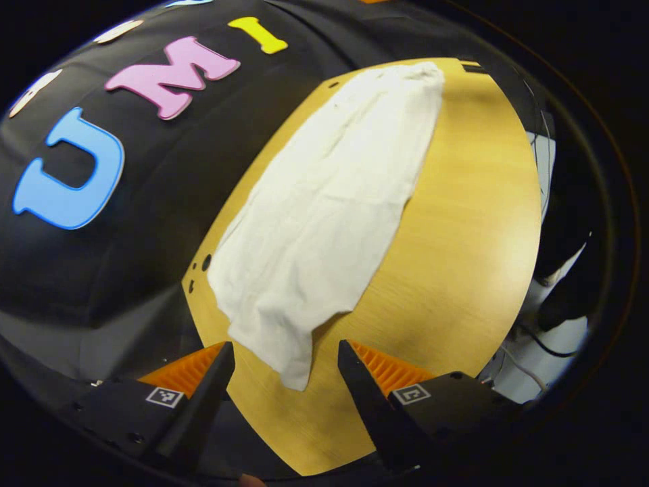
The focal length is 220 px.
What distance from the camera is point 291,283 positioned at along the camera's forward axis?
0.960ft

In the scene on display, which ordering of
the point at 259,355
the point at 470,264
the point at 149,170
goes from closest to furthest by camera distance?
the point at 470,264 → the point at 259,355 → the point at 149,170

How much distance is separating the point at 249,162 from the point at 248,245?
42.0 cm

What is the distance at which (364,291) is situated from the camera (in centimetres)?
23.3

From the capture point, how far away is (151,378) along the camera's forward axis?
5.8 centimetres

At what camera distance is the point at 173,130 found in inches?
16.74

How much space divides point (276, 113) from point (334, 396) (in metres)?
0.86

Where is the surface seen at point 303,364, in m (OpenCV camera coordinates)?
(-0.018, 0.163, 0.221)

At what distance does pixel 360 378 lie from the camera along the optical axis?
0.319 ft

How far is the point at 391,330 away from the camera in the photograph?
0.628ft

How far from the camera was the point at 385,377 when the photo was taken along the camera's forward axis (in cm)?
8.7

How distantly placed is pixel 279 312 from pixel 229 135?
625mm

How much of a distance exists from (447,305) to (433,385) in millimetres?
121

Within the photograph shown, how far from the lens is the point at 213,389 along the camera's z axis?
0.241ft

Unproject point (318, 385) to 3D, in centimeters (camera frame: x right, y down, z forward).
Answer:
(0.2, 18.5, 19.9)

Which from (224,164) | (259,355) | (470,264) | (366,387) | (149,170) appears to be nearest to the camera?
(366,387)

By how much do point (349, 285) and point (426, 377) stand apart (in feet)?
0.55

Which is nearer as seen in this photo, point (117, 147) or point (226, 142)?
point (117, 147)

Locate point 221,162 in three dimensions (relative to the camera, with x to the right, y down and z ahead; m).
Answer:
(-0.323, -0.304, 0.599)

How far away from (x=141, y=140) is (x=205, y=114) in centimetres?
20.9

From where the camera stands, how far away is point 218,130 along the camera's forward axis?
52.7 centimetres

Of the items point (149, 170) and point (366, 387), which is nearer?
point (366, 387)

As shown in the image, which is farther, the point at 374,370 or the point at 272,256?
the point at 272,256
